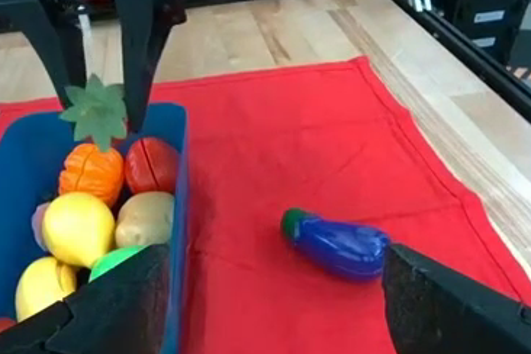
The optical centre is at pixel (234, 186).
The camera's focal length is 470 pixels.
What would the coordinates of the yellow plastic toy lemon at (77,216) be in the camera's reference frame (x right, y down, z forward), in millimeters?
=> (-95, 18, 283)
